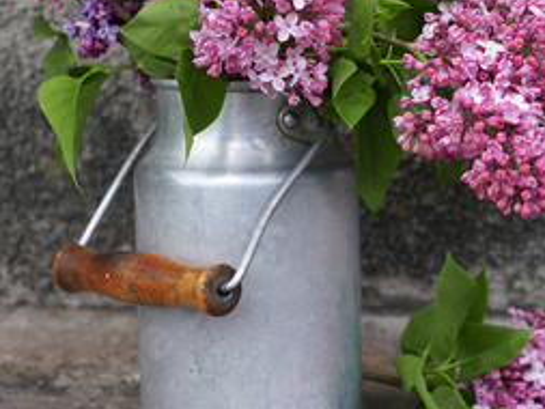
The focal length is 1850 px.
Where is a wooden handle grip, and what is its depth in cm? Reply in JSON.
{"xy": [145, 280], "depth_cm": 98.6}
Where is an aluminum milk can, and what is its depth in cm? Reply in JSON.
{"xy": [283, 308], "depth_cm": 100.7}
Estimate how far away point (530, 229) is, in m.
1.300
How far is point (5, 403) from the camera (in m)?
1.162
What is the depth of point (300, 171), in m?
0.990
